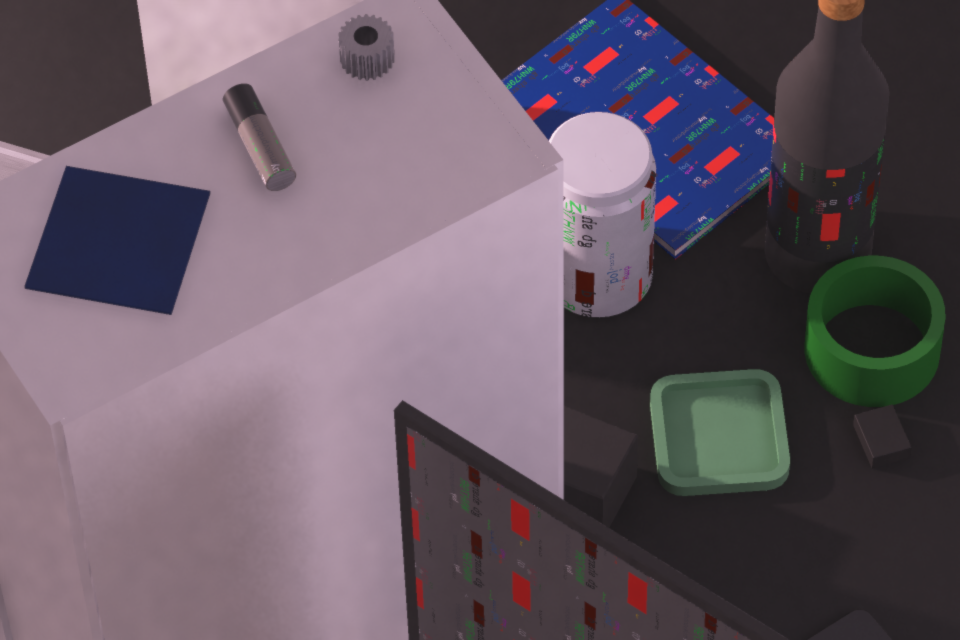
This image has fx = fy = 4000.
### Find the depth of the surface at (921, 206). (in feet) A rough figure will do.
9 ft.

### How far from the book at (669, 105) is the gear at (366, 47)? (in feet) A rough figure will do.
approx 2 ft

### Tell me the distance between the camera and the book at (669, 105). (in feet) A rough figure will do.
I'd estimate 10 ft.

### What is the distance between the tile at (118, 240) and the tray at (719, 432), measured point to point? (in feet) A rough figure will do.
Roughly 2 ft.

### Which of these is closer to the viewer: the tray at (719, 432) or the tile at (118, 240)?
Going with the tile.

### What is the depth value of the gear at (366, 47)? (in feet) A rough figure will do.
Depth: 7 ft.

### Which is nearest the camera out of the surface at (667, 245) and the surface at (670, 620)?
The surface at (670, 620) is in front.

